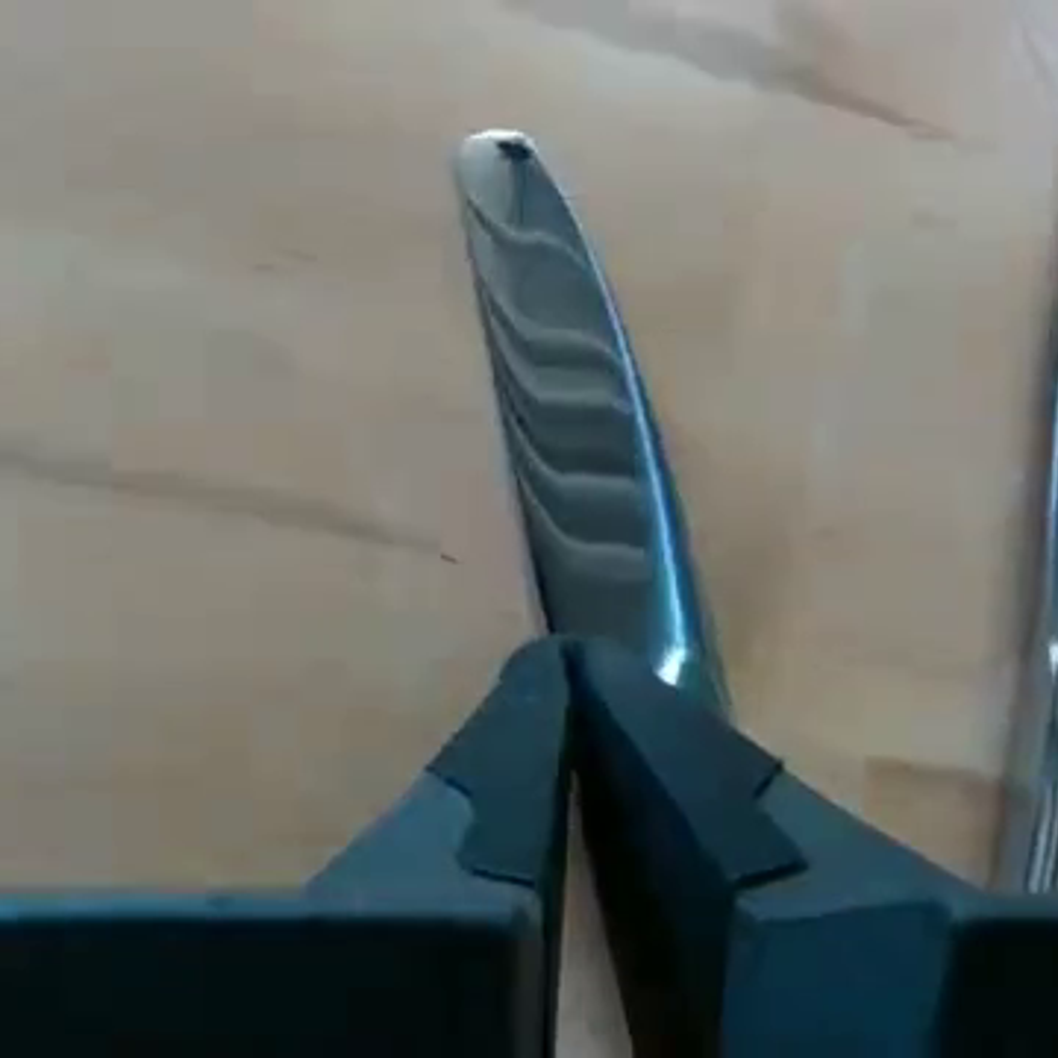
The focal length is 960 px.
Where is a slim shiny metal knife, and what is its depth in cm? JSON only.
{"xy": [609, 548], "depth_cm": 10.8}
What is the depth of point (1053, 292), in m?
0.13
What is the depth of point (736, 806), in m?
0.07
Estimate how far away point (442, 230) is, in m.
0.11
